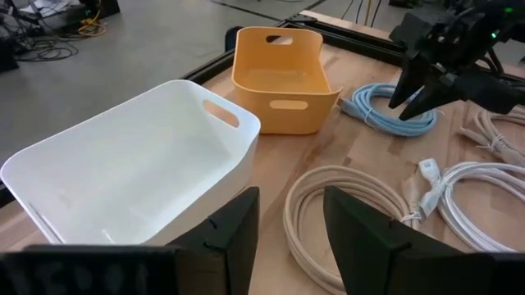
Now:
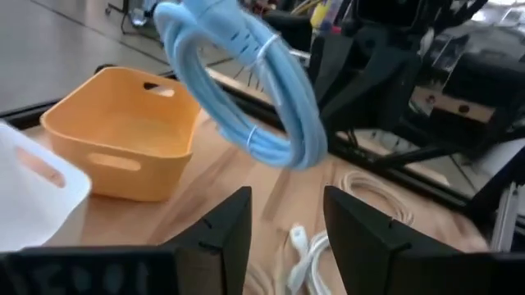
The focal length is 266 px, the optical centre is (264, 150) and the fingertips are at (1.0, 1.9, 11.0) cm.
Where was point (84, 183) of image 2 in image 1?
[256, 123]
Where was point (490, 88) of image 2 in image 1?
out of view
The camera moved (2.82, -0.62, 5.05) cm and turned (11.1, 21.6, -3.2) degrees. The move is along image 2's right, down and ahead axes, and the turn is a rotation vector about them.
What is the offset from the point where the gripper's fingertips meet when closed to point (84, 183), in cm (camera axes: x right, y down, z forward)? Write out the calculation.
In image 1: (256, 123)
Lens distortion: small
With the camera's turn undone = (256, 123) rotated by (-11.1, -21.6, 3.2) degrees = (149, 172)
Shift in x = 149 − 84 = 65 px
Pixels from centre = 149 − 264 = -115 px
Depth = (focal length × move right − pixels from centre × move ahead) ÷ shift = (266 × 2.82 − (-115) × 5.05) ÷ 65 = (750.12 − (-580.75)) ÷ 65 = 1330.87 ÷ 65 = 20.5 cm
Right of the camera = (x − centre x) × depth ÷ focal length = (84 − 264) × 20.5 ÷ 266 = -13.9 cm
Down from the camera = (y − centre y) × depth ÷ focal length = (183 − 150) × 20.5 ÷ 266 = 2.5 cm
From the fingertips = (right, down, depth) − fingertips = (-13.9, 2.5, 20.5) − (1.0, 1.9, 11.0) = (-14.9, 0.6, 9.5) cm
Is that point where the fingertips would close? no
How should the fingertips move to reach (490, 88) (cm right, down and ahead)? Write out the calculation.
In image 1: out of view, so can't triangulate
Estimated depth ≈ 15.8 cm
Right of the camera ≈ 13.6 cm
Down from the camera ≈ -3.7 cm
From the fingertips = (right, down, depth) − fingertips = (13.6, -3.7, 15.8) − (1.0, 1.9, 11.0) = (12.6, -5.6, 4.8) cm
Is that point where the fingertips would close? no
